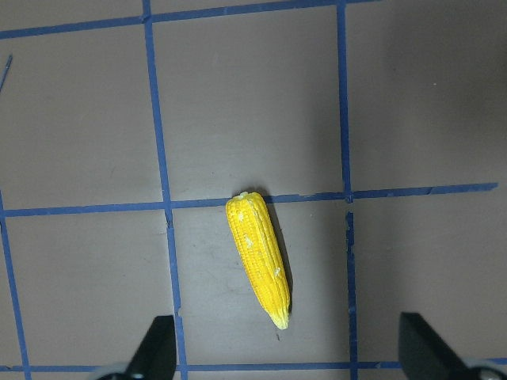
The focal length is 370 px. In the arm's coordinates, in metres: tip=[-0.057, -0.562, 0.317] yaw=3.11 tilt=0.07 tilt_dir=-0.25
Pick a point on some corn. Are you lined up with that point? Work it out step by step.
Corn: pixel (260, 257)
Where the gripper would land: (284, 211)
Gap right in the image ≈ -0.029 m
Gap up in the image ≈ -0.048 m
Image right, in the arm's axes = (cos(yaw), sin(yaw)) = (cos(3.11), sin(3.11)) = (-1.000, 0.032)
Image up, in the arm's axes = (-sin(yaw), cos(yaw)) = (-0.032, -1.000)
Move = gap right × image right + gap up × image up = -0.029 × (-1.000, 0.032) + (-0.048) × (-0.032, -1.000) = (0.031, 0.047) m
New position = tip + move = (-0.057, -0.562) + (0.031, 0.047) = (-0.026, -0.515) m
Distance to move = √(0.031² + 0.047²) = 0.056 m
Lined up (within 0.02 m)? 0.056 ≥ 0.02, so no
